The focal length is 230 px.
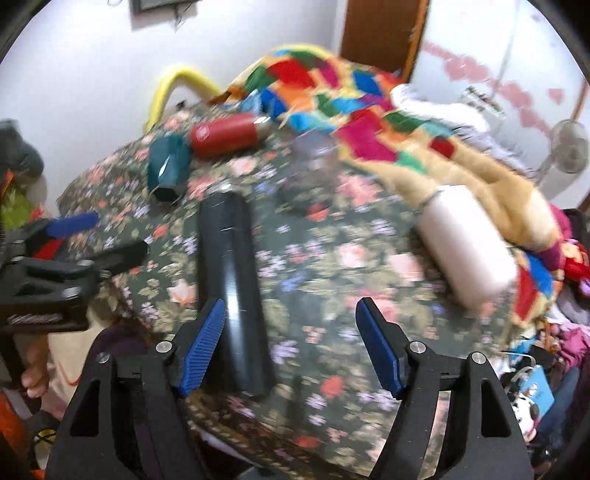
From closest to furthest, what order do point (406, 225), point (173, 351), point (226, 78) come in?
point (173, 351)
point (406, 225)
point (226, 78)

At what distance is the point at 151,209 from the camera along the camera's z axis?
0.293 meters

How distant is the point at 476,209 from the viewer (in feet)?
0.626

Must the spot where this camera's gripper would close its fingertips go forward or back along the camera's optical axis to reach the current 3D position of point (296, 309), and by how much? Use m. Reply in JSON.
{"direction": "forward", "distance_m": 0.095}

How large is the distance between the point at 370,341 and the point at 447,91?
212.3cm

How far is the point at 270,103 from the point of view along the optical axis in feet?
1.825

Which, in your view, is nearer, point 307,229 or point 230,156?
point 307,229

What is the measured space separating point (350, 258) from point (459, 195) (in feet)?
0.498

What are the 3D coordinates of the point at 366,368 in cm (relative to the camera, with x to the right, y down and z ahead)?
(7.7, 12.2, 19.1)

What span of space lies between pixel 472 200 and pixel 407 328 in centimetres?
16.6

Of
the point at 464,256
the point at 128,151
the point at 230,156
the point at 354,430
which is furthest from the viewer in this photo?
the point at 128,151

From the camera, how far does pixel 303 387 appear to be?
0.184 meters

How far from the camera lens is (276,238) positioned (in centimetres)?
26.6

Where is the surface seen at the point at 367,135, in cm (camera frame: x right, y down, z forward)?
(20.4, -27.6, 51.0)

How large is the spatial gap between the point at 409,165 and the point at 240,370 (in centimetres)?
56.9

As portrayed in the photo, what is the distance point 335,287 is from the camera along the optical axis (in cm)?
23.6

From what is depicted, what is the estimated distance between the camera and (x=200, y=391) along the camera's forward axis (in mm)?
289

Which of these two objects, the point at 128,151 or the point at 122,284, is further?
the point at 128,151

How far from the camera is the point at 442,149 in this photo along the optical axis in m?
0.522

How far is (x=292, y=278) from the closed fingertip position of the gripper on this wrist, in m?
0.112

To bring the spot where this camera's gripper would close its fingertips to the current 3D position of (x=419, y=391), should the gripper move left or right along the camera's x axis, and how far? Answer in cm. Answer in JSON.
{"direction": "right", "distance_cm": 4.0}

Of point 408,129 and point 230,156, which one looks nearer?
point 230,156

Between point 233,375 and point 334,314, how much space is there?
11.7cm

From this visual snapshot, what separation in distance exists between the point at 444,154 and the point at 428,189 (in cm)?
21.4

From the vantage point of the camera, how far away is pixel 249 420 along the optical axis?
0.171 m

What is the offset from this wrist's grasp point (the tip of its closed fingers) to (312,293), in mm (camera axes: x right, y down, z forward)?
(24, 14, 103)

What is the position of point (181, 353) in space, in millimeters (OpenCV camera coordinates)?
(-39, 40, 70)
